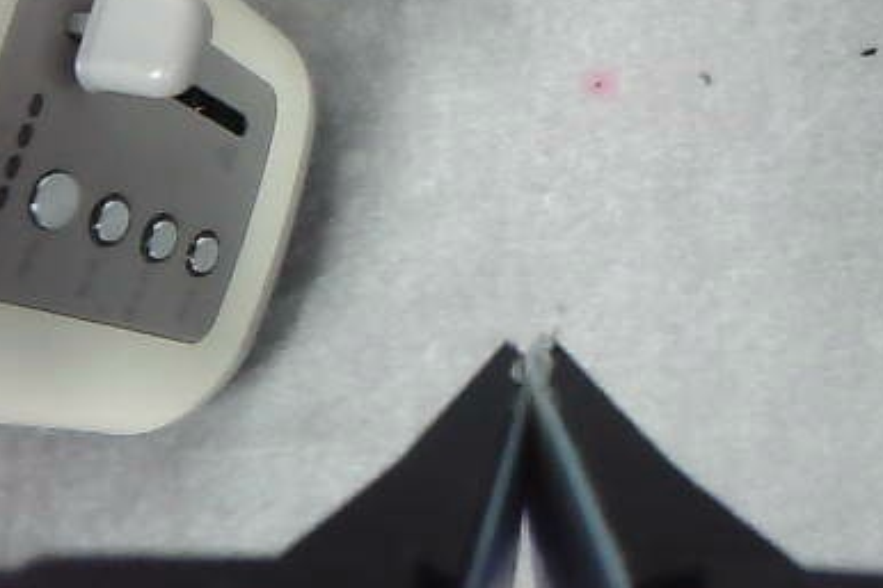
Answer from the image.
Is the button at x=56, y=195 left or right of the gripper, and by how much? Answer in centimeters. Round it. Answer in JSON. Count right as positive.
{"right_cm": -12}
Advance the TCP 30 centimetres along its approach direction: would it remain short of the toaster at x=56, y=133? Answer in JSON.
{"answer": false}
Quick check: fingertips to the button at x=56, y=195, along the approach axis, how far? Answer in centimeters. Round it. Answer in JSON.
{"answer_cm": 11}
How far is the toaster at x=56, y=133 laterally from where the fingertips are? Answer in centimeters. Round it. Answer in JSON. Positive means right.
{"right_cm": -12}
